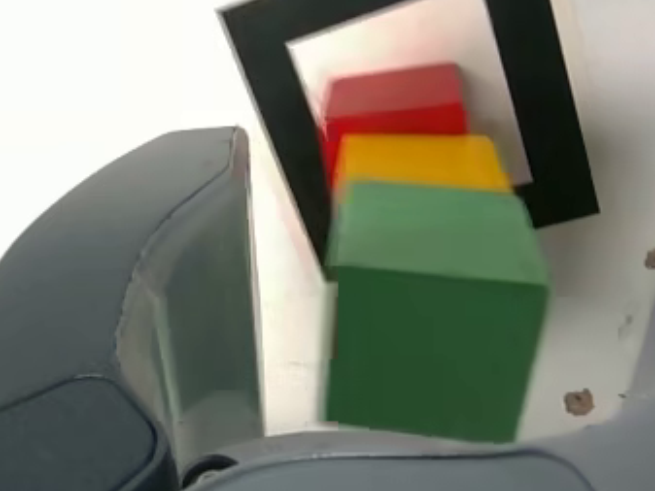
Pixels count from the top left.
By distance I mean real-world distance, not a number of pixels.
dist point (599,28) to point (177,32): 0.131 m
Euclidean point (601,365)–point (372,92): 0.141 m
depth of point (10,37): 0.247 m
